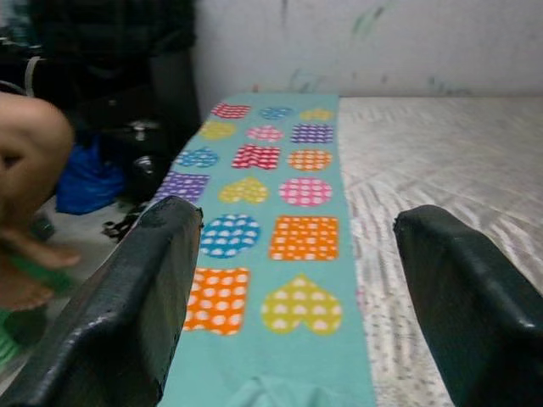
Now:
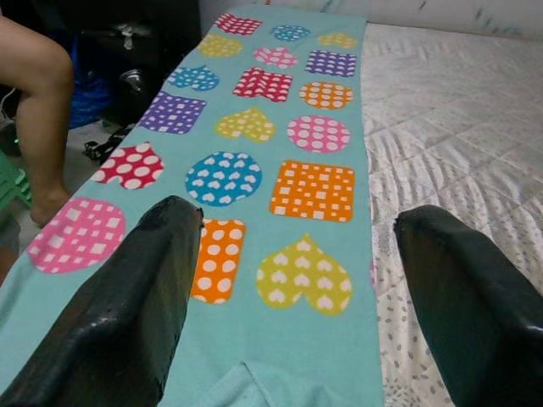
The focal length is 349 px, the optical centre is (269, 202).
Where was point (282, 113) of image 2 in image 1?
[274, 178]
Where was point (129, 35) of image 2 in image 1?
[141, 129]
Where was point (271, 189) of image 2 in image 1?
[268, 240]
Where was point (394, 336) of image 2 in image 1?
[380, 347]
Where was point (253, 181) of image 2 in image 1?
[253, 235]
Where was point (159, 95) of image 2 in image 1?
[170, 174]
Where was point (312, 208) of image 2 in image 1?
[304, 251]
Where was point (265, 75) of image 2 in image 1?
[257, 149]
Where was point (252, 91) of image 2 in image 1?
[247, 163]
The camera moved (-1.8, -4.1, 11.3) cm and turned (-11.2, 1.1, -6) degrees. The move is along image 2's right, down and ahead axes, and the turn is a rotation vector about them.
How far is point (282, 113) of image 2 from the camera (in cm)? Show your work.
Match in image 1: (274, 178)
Lens distortion: small
With the camera's turn undone = (274, 178) rotated by (11.2, -1.1, 6) degrees = (274, 108)
Disparity in x = 274 - 282 = -8 px, too small to triangulate
Estimated depth: about 75.1 cm
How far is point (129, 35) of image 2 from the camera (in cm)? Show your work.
Match in image 1: (141, 129)
Lens distortion: small
With the camera's turn undone = (141, 129) rotated by (11.2, -1.1, 6) degrees = (137, 38)
Disparity in x = 137 - 129 = 8 px, too small to triangulate
Estimated depth: about 103.2 cm
